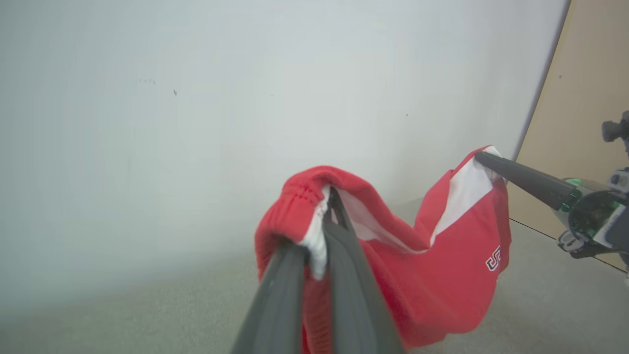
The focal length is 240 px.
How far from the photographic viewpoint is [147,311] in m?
0.286

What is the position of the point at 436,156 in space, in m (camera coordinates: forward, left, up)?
(0.831, -0.418, 0.110)

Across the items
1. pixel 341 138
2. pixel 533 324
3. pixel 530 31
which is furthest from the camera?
pixel 530 31

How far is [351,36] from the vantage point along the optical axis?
1.700 ft

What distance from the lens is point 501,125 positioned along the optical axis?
1009 mm

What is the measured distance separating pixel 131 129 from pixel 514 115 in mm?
1382

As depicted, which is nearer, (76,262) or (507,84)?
(76,262)

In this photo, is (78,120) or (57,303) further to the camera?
(57,303)

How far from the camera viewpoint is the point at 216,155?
0.457 m

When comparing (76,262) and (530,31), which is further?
(530,31)

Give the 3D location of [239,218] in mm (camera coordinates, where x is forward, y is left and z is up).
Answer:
(524, 170, -68)

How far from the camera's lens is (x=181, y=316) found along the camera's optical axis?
282mm

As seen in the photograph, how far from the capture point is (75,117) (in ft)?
1.098

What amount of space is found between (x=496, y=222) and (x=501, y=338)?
16.3 centimetres

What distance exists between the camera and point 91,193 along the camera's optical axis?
1.227 ft

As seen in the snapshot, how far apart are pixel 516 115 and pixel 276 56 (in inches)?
45.44

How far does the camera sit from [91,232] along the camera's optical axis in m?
0.390

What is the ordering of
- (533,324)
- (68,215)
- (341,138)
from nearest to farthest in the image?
(533,324) < (68,215) < (341,138)

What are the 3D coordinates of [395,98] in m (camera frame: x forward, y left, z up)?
(0.646, -0.216, 0.243)

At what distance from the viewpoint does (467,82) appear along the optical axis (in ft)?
2.579

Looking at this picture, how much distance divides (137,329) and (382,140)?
2.092 feet

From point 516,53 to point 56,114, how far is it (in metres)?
1.342

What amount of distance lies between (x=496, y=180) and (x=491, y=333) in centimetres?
19.9
